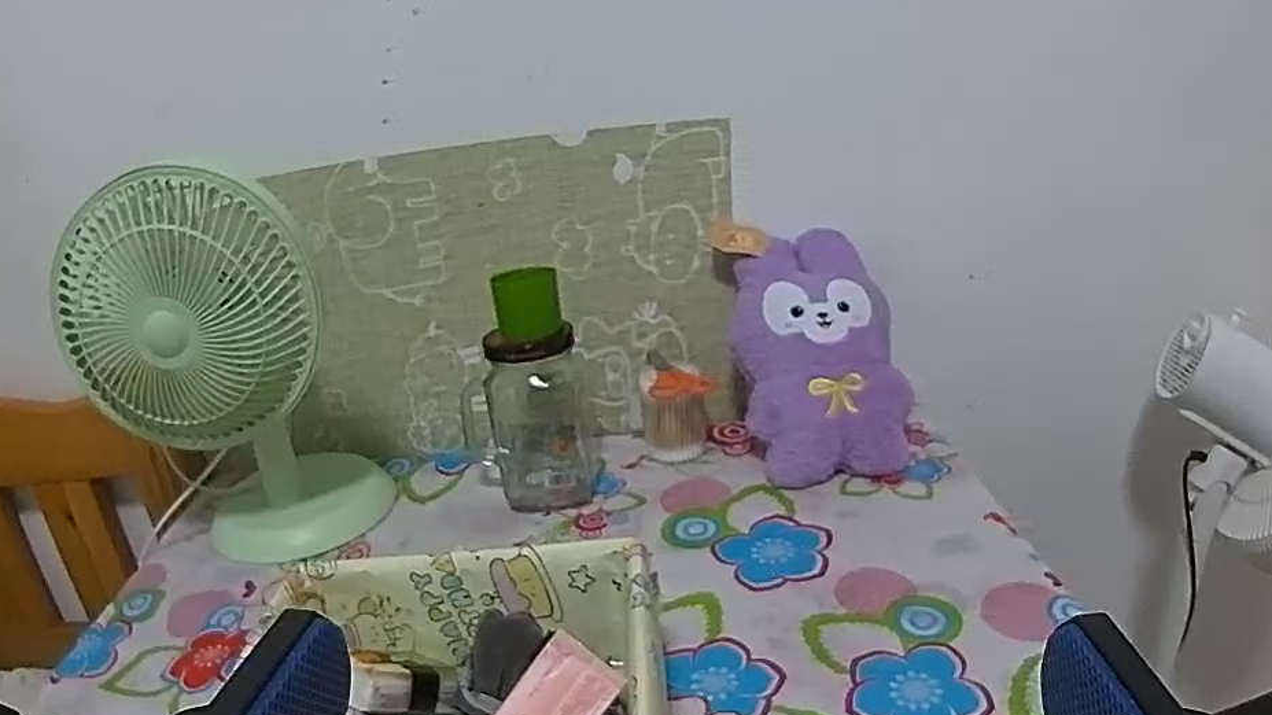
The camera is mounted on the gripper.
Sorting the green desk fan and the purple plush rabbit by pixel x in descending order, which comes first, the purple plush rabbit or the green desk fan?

The purple plush rabbit.

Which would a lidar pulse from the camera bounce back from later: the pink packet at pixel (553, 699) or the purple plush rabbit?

The purple plush rabbit.

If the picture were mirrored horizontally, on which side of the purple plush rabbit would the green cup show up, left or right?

Right.

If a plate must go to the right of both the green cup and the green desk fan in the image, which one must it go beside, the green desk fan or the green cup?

The green cup.

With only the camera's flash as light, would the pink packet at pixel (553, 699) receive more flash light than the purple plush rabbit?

Yes.

